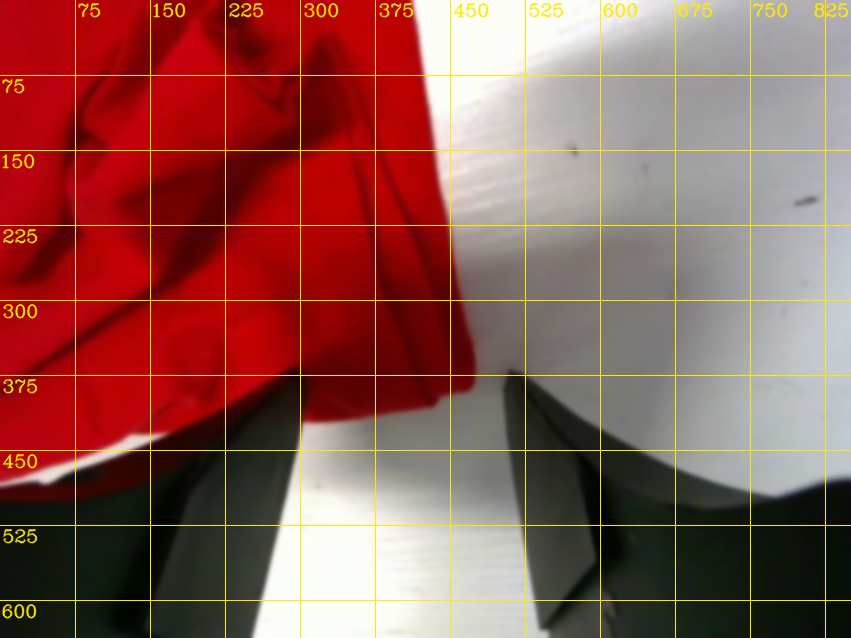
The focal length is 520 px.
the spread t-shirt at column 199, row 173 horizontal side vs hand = Left.
